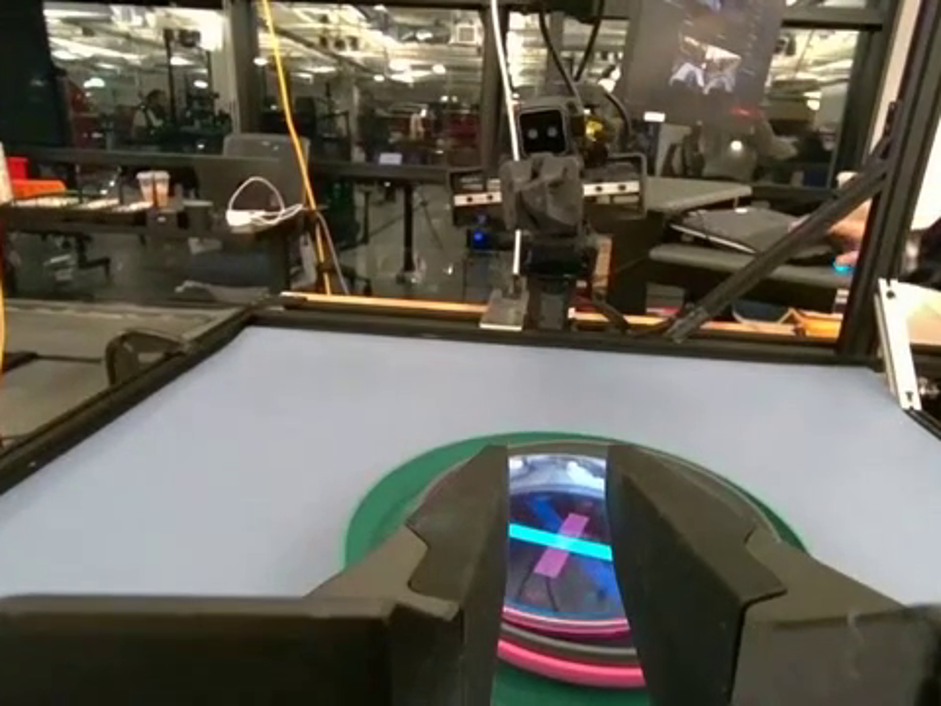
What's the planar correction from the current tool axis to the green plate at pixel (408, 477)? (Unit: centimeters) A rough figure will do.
You'd move 7 centimeters to the left and 15 centimeters down.
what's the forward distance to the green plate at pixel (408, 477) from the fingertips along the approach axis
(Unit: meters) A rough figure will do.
Approximately 0.25 meters.
